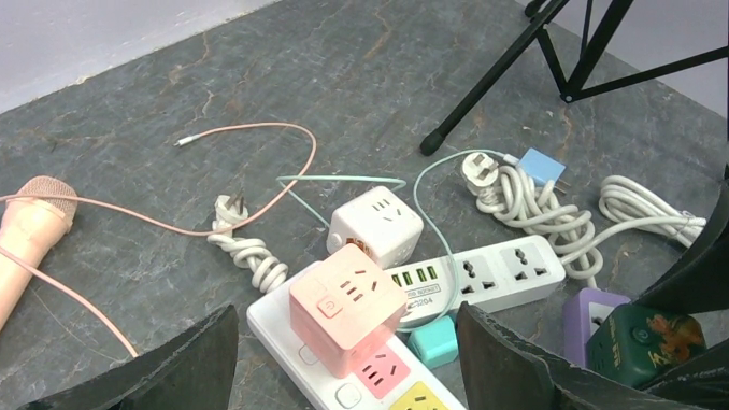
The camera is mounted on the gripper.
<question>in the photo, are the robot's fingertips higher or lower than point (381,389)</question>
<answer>In the photo, the robot's fingertips appear higher than point (381,389).</answer>
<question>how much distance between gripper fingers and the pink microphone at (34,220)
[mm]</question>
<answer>The fingertips are 343 millimeters from the pink microphone at (34,220).</answer>
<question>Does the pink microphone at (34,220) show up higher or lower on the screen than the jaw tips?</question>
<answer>In the frame, the pink microphone at (34,220) appears higher than the jaw tips.</answer>
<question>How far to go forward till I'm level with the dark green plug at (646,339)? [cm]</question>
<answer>Roughly 7.1 centimeters ahead of the tips.</answer>
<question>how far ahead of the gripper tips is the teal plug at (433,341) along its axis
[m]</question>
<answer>0.093 meters more.</answer>
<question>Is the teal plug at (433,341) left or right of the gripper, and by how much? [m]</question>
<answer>Maybe 0.061 meters to the right.</answer>
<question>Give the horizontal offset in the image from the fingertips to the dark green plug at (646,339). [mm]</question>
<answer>193 millimeters to the right, more or less.</answer>
